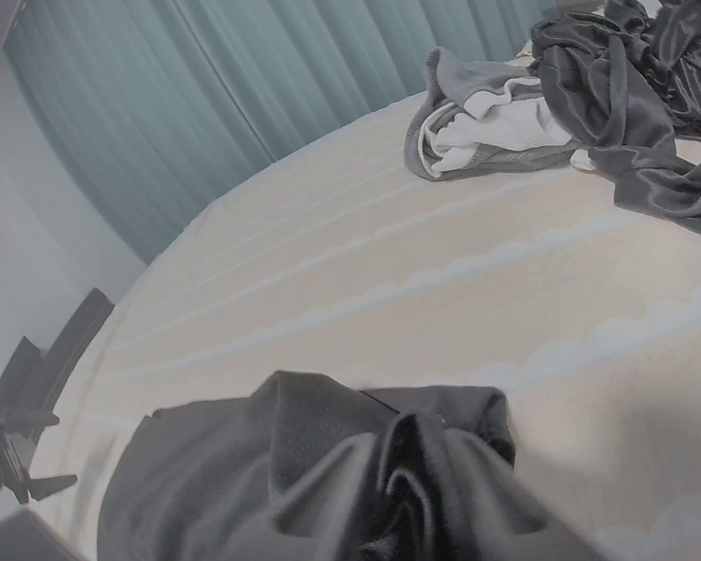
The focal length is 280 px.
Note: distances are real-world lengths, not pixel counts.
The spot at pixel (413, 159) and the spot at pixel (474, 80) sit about 4.0 inches from each other.
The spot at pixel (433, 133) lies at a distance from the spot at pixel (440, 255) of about 5.7 inches.
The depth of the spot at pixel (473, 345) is 4.7 inches.
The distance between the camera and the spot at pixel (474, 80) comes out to 8.1 inches.
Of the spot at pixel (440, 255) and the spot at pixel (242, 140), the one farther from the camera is the spot at pixel (242, 140).
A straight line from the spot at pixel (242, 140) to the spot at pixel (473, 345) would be 64.7 inches long.
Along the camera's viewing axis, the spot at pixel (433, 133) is 9.6 inches out.
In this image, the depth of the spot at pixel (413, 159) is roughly 10.8 inches.
